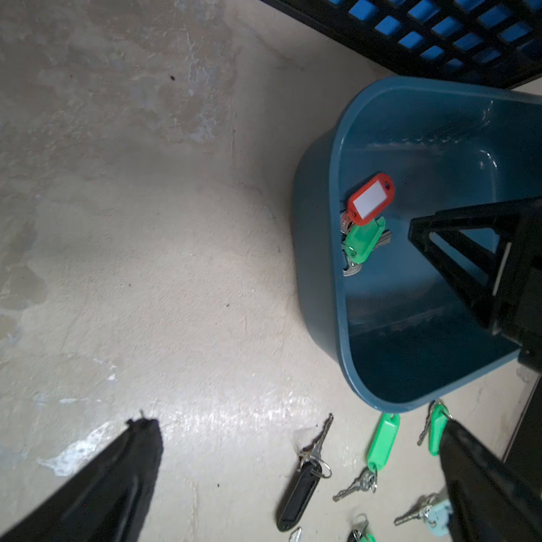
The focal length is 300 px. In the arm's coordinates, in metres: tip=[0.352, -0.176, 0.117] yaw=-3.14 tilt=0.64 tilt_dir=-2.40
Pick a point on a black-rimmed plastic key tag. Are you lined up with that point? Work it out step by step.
Black-rimmed plastic key tag: at (300, 492)
Where the gripper would land, going straight down: (220, 344)
Offset right in the image: about 0.056 m
Offset up in the image: about -0.108 m
Image right, in the arm's axes = (cos(yaw), sin(yaw)) = (cos(-3.14), sin(-3.14)) = (-1.000, -0.002)
Image up, in the arm's axes = (-sin(yaw), cos(yaw)) = (0.002, -1.000)
Move = offset right * image right + offset up * image up = 0.056 * (-1.000, -0.002) + (-0.108) * (0.002, -1.000) = (-0.056, 0.108) m
New position = tip + move = (0.352, -0.176) + (-0.056, 0.108) = (0.296, -0.068) m
Length of the move = sqrt((-0.056)^2 + 0.108^2) = 0.122 m
Lined up (within 0.02 m)? 0.122 >= 0.02, so no
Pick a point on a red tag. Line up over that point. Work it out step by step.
Red tag: at (372, 198)
Where the gripper would land, going straight down: (220, 344)
Offset right in the image: about 0.104 m
Offset up in the image: about 0.087 m
Image right, in the arm's axes = (cos(yaw), sin(yaw)) = (cos(-3.14), sin(-3.14)) = (-1.000, -0.002)
Image up, in the arm's axes = (-sin(yaw), cos(yaw)) = (0.002, -1.000)
Move = offset right * image right + offset up * image up = 0.104 * (-1.000, -0.002) + 0.087 * (0.002, -1.000) = (-0.104, -0.087) m
New position = tip + move = (0.352, -0.176) + (-0.104, -0.087) = (0.248, -0.263) m
Length of the move = sqrt((-0.104)^2 + (-0.087)^2) = 0.136 m
Lined up before moving (within 0.02 m)? 0.136 >= 0.02, so no
